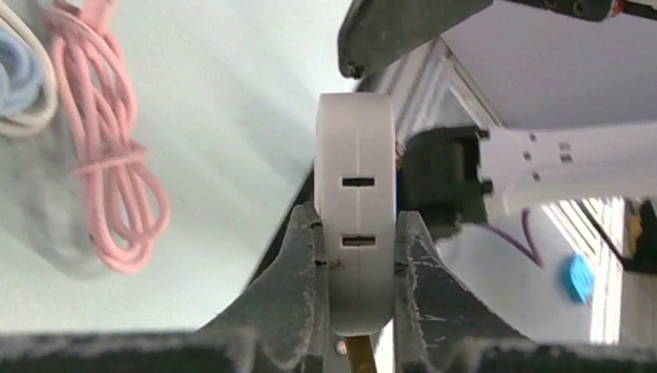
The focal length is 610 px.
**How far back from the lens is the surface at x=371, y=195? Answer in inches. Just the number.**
4.7

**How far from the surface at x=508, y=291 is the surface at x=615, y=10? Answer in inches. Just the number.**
24.6

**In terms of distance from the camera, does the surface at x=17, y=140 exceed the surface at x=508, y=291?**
nope

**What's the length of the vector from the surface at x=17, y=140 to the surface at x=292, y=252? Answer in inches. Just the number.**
13.8

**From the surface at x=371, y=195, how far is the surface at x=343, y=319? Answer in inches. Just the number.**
1.6

